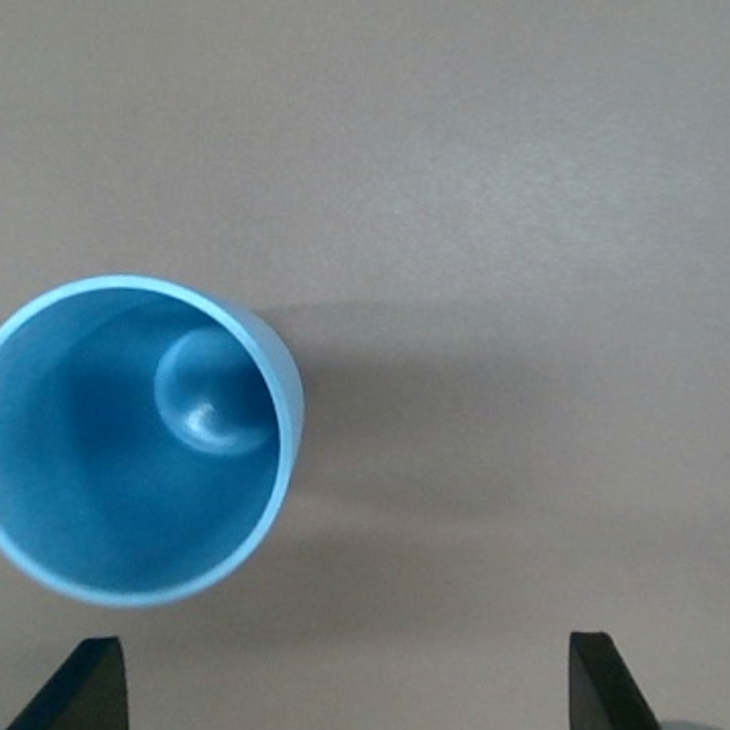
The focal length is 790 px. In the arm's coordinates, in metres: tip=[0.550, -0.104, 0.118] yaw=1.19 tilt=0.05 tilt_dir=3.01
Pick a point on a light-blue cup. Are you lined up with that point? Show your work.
Light-blue cup: pixel (131, 423)
Spot straight below the gripper: (370, 509)
Offset right in the picture ≈ -0.081 m
Offset up in the picture ≈ 0.035 m
Picture right, in the arm's axes = (cos(yaw), sin(yaw)) = (cos(1.19), sin(1.19)) = (0.372, 0.928)
Picture up, in the arm's axes = (-sin(yaw), cos(yaw)) = (-0.928, 0.372)
Move = offset right × picture right + offset up × picture up = -0.081 × (0.372, 0.928) + 0.035 × (-0.928, 0.372) = (-0.063, -0.062) m
New position = tip + move = (0.550, -0.104) + (-0.063, -0.062) = (0.487, -0.166) m
Distance to move = √((-0.063)² + (-0.062)²) = 0.088 m
Lined up (within 0.02 m)? 0.088 ≥ 0.02, so no
